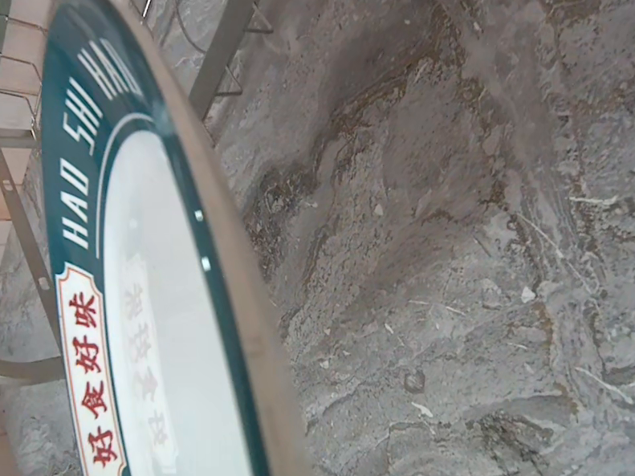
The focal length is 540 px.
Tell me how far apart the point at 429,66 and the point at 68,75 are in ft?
0.546

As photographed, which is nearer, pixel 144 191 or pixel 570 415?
pixel 144 191

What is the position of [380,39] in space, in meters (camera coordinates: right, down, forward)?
(0.032, -0.094, 0.284)

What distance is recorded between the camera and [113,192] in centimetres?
18.0

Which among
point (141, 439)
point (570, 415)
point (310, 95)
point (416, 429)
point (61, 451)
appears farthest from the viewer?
point (61, 451)

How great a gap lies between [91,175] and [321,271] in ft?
0.537

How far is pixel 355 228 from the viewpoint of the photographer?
30.2cm

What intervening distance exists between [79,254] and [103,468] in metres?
0.083

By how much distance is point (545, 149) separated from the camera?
22.9 centimetres

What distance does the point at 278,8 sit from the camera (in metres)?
0.333

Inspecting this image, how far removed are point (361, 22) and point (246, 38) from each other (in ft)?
0.313

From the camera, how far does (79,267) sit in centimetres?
21.0

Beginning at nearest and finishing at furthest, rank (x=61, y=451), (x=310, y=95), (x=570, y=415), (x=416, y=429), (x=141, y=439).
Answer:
(x=141, y=439)
(x=570, y=415)
(x=416, y=429)
(x=310, y=95)
(x=61, y=451)

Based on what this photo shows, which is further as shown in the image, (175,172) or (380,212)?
(380,212)

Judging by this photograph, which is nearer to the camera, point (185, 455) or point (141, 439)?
point (185, 455)

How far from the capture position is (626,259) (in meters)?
0.209

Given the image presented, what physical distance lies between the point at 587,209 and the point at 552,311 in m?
0.043

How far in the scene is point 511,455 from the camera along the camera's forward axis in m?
0.244

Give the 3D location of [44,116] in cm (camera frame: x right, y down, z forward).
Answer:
(-9.1, -3.7, 18.3)

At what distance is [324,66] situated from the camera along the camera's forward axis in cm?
31.1

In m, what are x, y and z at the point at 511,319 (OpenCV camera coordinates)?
(0.088, 0.035, 0.241)

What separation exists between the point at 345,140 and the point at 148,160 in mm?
165

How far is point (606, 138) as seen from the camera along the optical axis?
212mm
